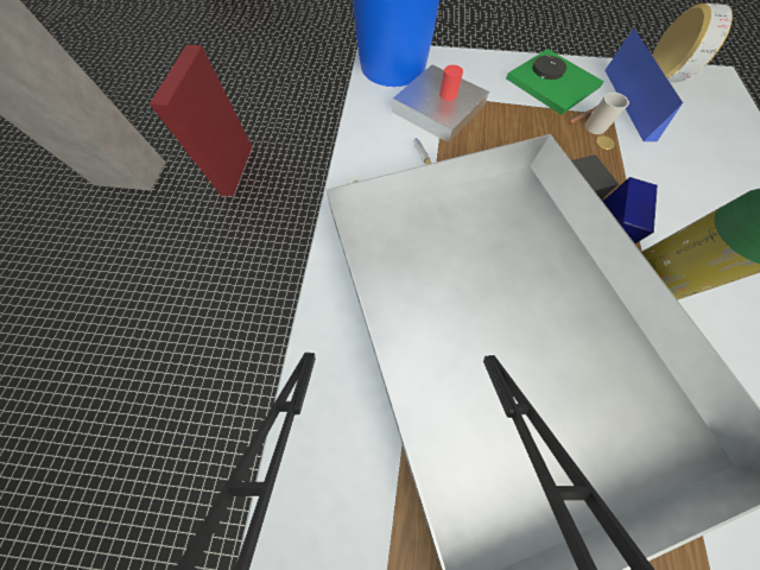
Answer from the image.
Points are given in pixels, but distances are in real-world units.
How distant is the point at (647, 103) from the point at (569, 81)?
10.8 centimetres
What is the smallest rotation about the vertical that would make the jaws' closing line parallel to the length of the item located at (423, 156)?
69 deg
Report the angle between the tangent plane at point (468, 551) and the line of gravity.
90 deg
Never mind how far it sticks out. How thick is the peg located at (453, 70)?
2.5 centimetres
